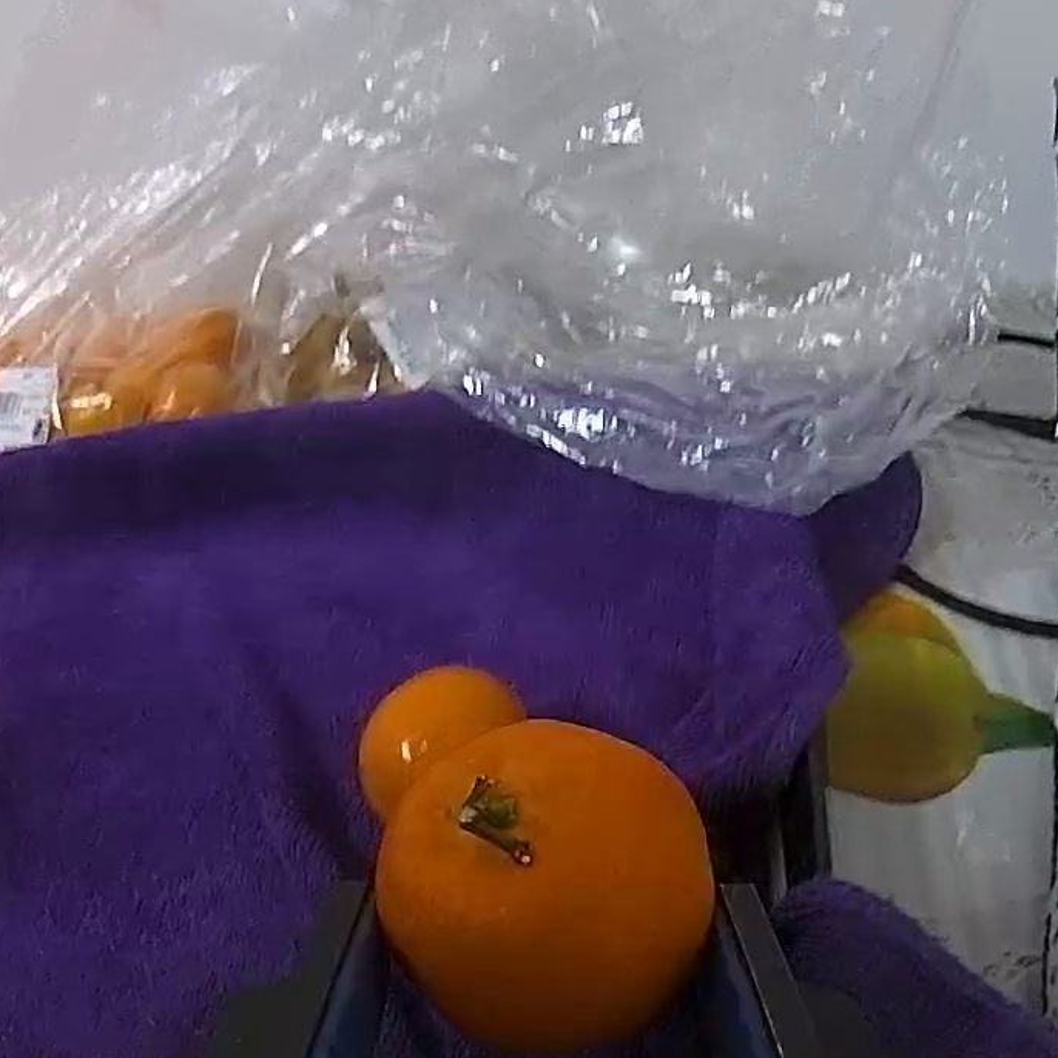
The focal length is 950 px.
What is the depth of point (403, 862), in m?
0.108
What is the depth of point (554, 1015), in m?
0.101
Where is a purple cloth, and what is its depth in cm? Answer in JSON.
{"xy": [134, 650], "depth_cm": 23.4}
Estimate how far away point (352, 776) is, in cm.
18.9
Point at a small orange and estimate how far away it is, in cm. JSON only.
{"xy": [545, 865], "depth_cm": 10.2}
